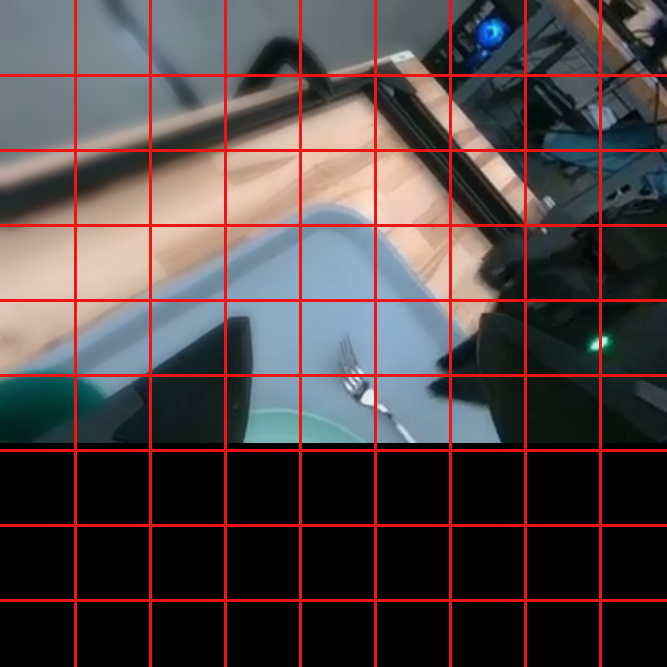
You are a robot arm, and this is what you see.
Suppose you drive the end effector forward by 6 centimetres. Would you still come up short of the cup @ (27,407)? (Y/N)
Y
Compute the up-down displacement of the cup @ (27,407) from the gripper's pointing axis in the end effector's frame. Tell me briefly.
Around 12 centimetres down, I think.
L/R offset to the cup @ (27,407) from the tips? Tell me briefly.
For the cup @ (27,407): 16 centimetres to the left.
